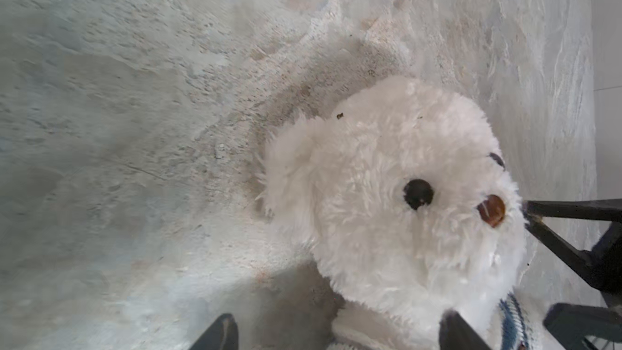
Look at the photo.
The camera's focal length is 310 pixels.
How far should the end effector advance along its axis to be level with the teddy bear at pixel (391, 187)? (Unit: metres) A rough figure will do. Close to 0.06 m.
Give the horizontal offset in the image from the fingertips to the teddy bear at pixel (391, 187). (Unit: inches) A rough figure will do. My estimate is 1 in right.
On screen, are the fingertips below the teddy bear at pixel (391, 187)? Yes.
